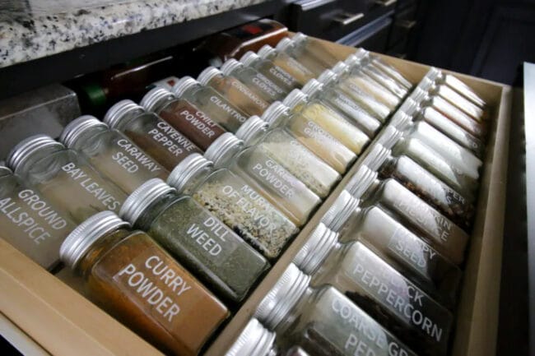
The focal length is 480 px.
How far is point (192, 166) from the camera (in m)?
0.33
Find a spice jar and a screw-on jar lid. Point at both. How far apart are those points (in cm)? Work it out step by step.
Spice jar: pixel (394, 246), depth ≈ 32.8 cm
Screw-on jar lid: pixel (88, 236), depth ≈ 26.6 cm
Offset in the image plane ≈ 18.8 cm
Depth offset = 32.8 - 26.6 = 6.2 cm
Total distance = sqrt(offset in the image plane^2 + depth offset^2) = sqrt(18.8^2 + 6.2^2) = 19.8 cm
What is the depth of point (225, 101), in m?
0.43
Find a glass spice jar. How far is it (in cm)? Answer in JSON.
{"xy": [195, 239], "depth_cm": 29.2}
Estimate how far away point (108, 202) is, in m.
0.32
